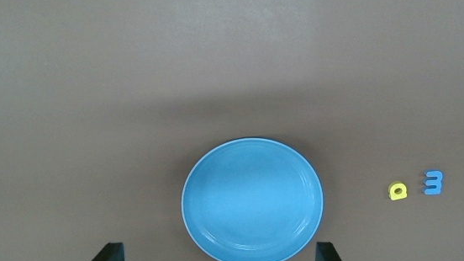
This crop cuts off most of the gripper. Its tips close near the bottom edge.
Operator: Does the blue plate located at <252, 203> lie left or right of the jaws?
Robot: right
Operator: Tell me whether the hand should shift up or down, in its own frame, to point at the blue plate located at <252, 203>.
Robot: down
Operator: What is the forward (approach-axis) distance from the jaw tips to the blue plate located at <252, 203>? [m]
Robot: about 0.304 meters
